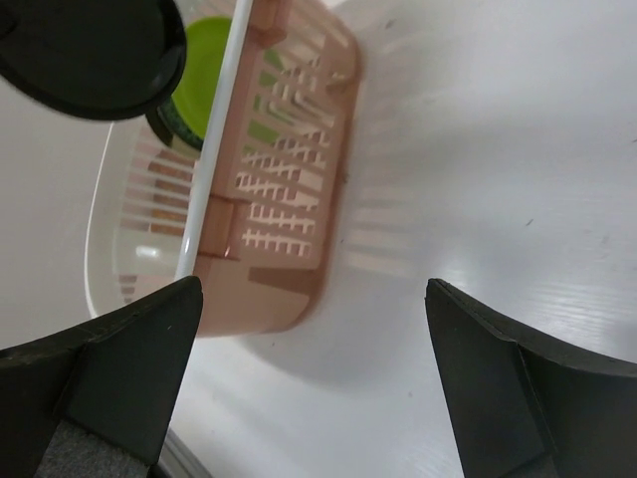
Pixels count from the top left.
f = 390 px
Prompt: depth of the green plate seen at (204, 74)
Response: 422 mm

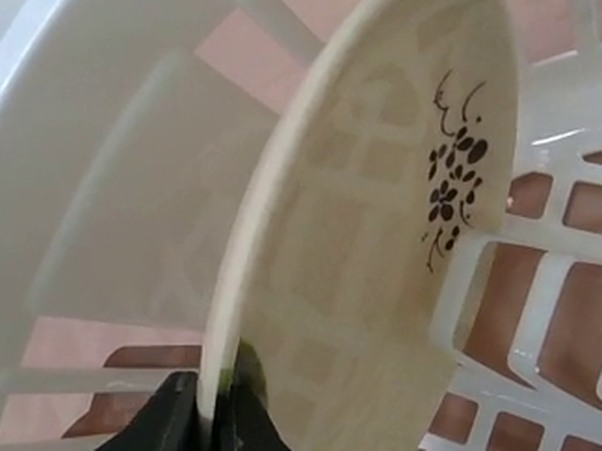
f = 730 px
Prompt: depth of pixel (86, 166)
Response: 165 mm

